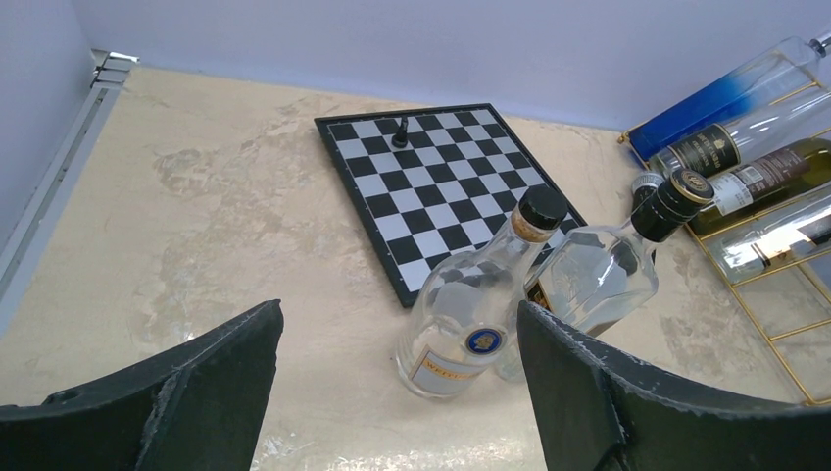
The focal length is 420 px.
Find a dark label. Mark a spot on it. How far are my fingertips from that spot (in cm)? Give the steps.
Where the fingertips would meet: at (399, 308), depth ≈ 14.8 cm
Dark label: at (705, 151), depth ≈ 66.4 cm
Forward = object depth - fingertip depth = 66.4 - 14.8 = 51.6 cm
Right of the fingertips ≈ 45.9 cm
Down from the fingertips ≈ -16.4 cm
Distance = √(forward² + right² + down²) = √(51.6² + 45.9² + (-16.4)²) = 71.0 cm
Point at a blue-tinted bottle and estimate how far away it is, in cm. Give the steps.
Location: (780, 71)
Opposite edges: (724, 76), (742, 115)
Apparent size = √((742 - 724)² + (115 - 76)²) = 43 px
True size ≈ 7.2 cm
Distance = focal length × true size / apparent size = 420 × 7.2 / 43 = 70.3 cm
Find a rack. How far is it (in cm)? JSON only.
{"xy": [771, 339], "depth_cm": 58.9}
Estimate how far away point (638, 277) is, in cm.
31.6
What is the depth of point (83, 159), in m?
0.49
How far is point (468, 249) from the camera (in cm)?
52.8
